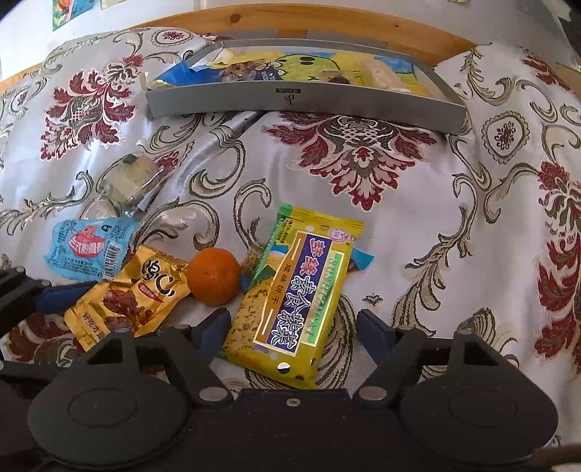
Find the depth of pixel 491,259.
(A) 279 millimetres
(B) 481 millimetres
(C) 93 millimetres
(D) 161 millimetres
(D)
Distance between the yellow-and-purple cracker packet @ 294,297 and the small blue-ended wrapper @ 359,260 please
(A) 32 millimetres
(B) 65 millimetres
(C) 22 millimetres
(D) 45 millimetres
(B)
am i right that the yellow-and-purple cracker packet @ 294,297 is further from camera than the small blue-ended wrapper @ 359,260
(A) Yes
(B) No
(B)
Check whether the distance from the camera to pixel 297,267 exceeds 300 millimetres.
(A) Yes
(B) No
(B)
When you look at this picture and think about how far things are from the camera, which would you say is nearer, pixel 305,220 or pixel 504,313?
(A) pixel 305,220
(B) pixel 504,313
(B)
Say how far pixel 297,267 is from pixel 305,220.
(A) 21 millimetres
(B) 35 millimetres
(B)
